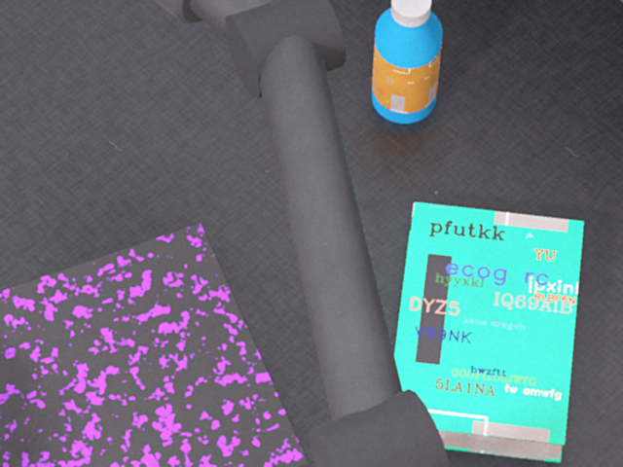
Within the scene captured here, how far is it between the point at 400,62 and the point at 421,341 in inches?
8.68

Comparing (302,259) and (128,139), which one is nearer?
(302,259)

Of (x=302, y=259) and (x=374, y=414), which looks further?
(x=302, y=259)

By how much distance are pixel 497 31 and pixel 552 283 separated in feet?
0.839

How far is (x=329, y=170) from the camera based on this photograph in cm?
171.1

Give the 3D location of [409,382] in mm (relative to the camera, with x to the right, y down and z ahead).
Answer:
(72, 110, 1965)

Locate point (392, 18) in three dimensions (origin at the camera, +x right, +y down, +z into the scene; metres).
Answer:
(0.062, -0.164, 2.029)

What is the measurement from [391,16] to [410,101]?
8.8cm

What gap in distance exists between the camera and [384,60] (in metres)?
2.055

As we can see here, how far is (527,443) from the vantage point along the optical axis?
1.951 m

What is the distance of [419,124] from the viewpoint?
2117mm

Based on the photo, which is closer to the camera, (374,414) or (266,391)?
(374,414)

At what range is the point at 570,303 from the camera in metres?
2.001

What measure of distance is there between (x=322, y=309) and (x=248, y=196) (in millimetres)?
449

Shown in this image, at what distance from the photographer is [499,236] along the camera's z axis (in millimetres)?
2029

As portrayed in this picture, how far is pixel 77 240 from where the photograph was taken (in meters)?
2.058

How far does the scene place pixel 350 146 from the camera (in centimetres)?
210.5
